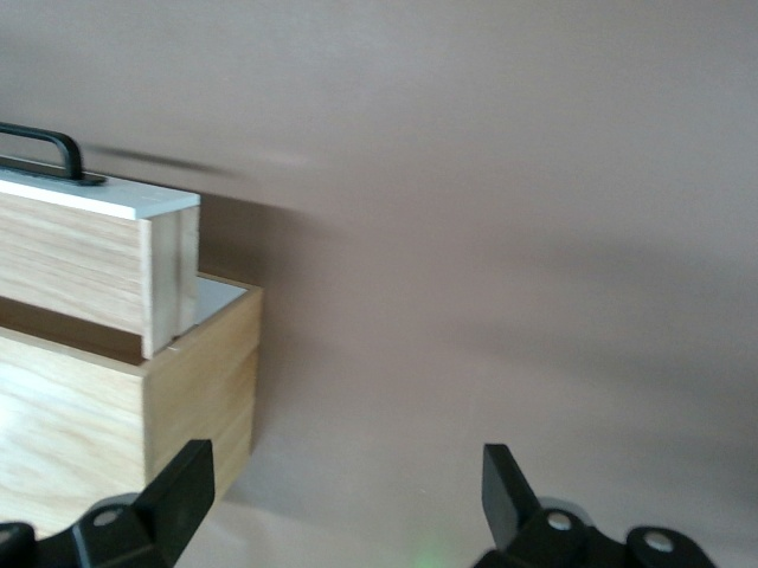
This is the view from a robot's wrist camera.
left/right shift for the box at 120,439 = Left: 20 centimetres
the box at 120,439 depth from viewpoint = 37 centimetres
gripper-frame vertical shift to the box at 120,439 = Down: 9 centimetres
